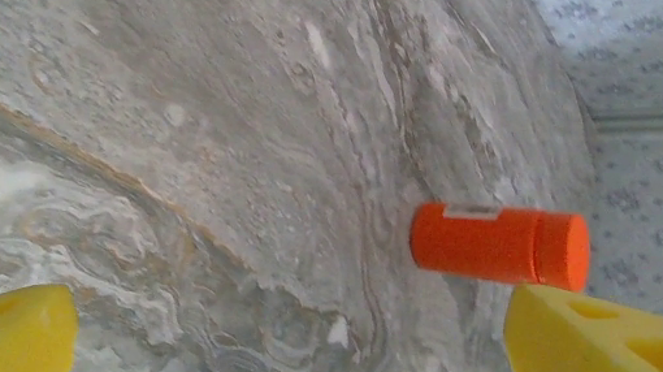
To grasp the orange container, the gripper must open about 4.8 cm.
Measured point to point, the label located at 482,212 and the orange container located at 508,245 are 3.2 cm apart.
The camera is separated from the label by 36.0 cm.
